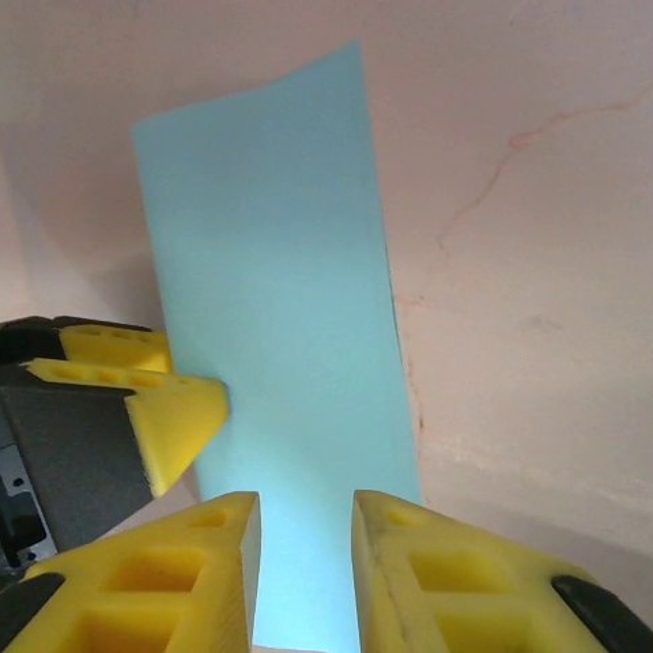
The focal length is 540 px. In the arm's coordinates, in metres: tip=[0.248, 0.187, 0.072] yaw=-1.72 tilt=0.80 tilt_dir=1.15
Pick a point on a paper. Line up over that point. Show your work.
Paper: at (261, 180)
Going straight down, the gripper lands at: (475, 414)
Gap right in the picture: about -0.079 m
Gap up in the picture: about 0.057 m
Picture right, in the arm's axes = (cos(yaw), sin(yaw)) = (cos(-1.72), sin(-1.72)) = (-0.149, -0.989)
Picture up, in the arm's axes = (-sin(yaw), cos(yaw)) = (0.989, -0.149)
Move = gap right * picture right + gap up * picture up = -0.079 * (-0.149, -0.989) + 0.057 * (0.989, -0.149) = (0.068, 0.070) m
Goal = tip + move = (0.248, 0.187) + (0.068, 0.070) = (0.316, 0.257) m
Length of the move = sqrt(0.068^2 + 0.070^2) = 0.098 m
Already lined up (within 0.02 m)? 0.098 >= 0.02, so no
